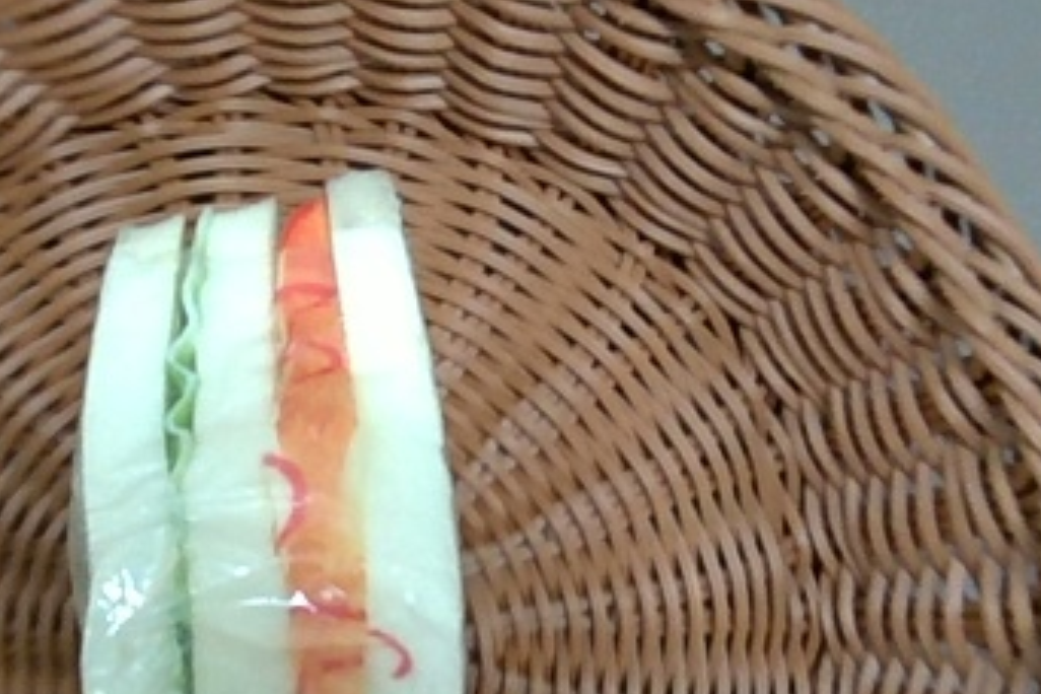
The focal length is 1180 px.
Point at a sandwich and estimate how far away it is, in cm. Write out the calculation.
Location: (272, 658)
Edges: (83, 690), (463, 684)
Span in the image = sqrt((463 - 83)^2 + (690 - 684)^2) = 380 px
Actual span ≈ 4.8 cm
Depth = focal length * actual span / span in the image = 1180 * 4.8 / 380 = 14.9 cm
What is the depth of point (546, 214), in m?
0.23
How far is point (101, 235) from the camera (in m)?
0.23
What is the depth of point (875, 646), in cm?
23.0
